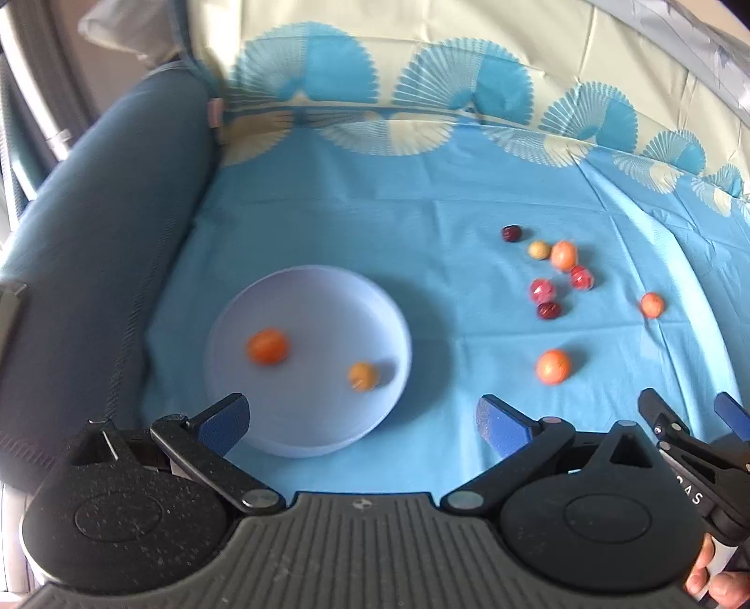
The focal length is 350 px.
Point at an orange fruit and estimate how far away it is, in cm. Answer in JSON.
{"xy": [266, 346], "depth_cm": 32.1}
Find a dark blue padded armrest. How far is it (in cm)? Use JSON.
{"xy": [94, 225], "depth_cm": 27.5}
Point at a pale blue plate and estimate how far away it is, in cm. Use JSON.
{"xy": [327, 300], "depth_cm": 37.0}
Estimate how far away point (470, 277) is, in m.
0.406
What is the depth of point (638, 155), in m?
0.529
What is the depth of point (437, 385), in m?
0.336
